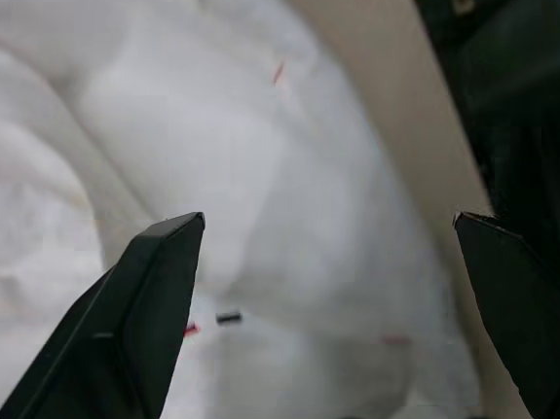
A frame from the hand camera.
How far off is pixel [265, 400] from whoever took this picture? 12.6 centimetres
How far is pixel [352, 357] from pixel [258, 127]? 9.1 centimetres
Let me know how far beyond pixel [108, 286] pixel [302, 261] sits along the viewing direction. 6.6 centimetres
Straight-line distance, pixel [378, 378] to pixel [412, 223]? 5.1 centimetres
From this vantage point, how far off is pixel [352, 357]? 12.1 centimetres
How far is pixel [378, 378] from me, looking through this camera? 11.7 centimetres
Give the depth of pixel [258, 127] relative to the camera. 15.1 centimetres
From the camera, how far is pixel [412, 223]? 12.5 centimetres
